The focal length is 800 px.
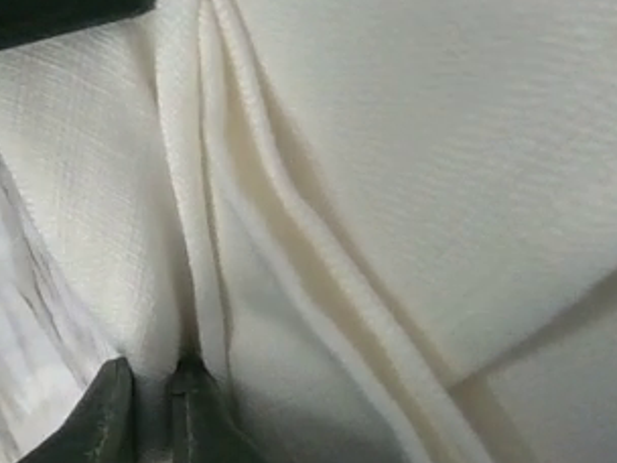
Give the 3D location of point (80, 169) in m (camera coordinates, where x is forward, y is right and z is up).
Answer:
(0.139, -0.041, 0.011)

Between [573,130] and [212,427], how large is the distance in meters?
0.057

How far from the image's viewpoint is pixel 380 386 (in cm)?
11.3

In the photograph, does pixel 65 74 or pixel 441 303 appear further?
pixel 65 74

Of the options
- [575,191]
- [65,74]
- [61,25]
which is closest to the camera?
[575,191]

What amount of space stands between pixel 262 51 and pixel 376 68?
20 millimetres

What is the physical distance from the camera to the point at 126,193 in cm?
13.5

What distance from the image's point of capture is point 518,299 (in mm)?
94

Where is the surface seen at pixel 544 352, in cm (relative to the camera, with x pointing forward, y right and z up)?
(9.5, 2.7, -1.4)

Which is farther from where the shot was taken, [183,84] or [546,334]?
[183,84]

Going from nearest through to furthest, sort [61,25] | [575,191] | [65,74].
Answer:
[575,191], [61,25], [65,74]

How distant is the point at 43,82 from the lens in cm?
13.8

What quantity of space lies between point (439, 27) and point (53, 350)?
0.530 feet

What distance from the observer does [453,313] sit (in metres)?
0.101

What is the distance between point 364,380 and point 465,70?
45mm

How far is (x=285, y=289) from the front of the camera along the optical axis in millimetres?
119

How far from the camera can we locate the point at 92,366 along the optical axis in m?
0.200

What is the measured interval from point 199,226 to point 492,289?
0.051 meters

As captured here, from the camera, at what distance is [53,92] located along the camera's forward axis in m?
0.137

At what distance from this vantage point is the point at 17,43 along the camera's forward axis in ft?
0.365

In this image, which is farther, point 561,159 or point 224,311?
point 224,311

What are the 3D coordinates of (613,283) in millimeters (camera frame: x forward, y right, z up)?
(87, 31, -5)
